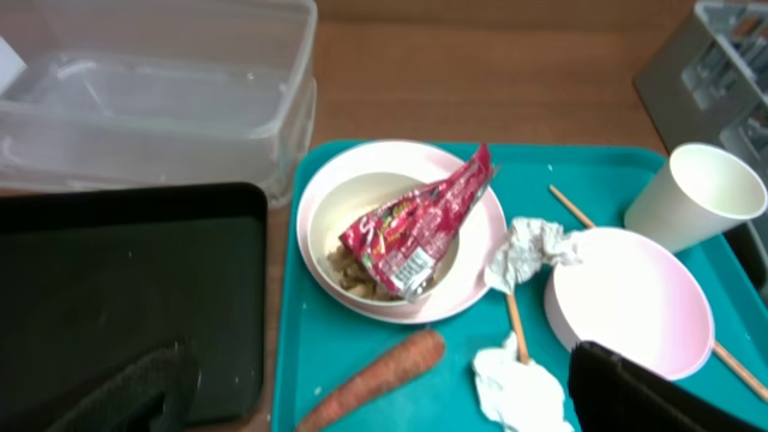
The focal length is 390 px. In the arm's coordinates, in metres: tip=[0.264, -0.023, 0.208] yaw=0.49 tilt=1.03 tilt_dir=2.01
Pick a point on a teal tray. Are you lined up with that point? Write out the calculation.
Teal tray: pixel (334, 340)
Spot straight below the gripper: (357, 428)
Offset right in the image: about -0.022 m
Offset up in the image: about 0.061 m
Image right, in the arm's axes = (cos(yaw), sin(yaw)) = (cos(0.49), sin(0.49)) = (0.882, 0.471)
Image up, in the arm's axes = (-sin(yaw), cos(yaw)) = (-0.471, 0.882)
Move = offset right * image right + offset up * image up = -0.022 * (0.882, 0.471) + 0.061 * (-0.471, 0.882) = (-0.048, 0.043) m
Target = tip + move = (0.264, -0.023) + (-0.048, 0.043) = (0.216, 0.020) m
Length of the move = sqrt((-0.048)^2 + 0.043^2) = 0.064 m
Lined up (within 0.02 m)? 0.064 >= 0.02, so no
